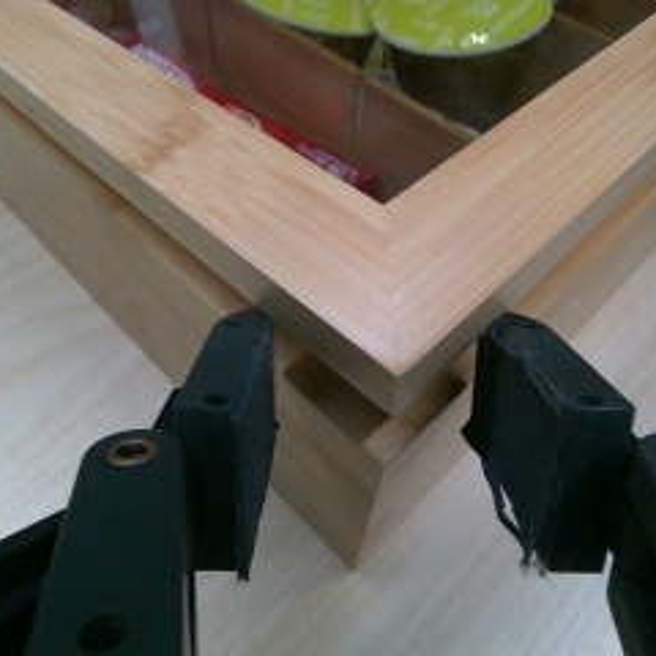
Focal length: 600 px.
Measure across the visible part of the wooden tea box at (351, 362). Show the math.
Real size ≈ 13.3 cm
Edges: (351, 64), (351, 561)
Size in pixels = 561 − 64 = 497 px
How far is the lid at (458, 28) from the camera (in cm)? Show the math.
Real size ≈ 4.7 cm
Edges: (375, 28), (539, 28)
Size in pixels = 539 − 375 = 164 px
Distance = focal length × real size / size in pixels = 600 × 4.7 / 164 = 17.2 cm
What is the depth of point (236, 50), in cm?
19.6
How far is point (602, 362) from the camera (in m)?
0.200
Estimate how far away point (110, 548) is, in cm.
5.6
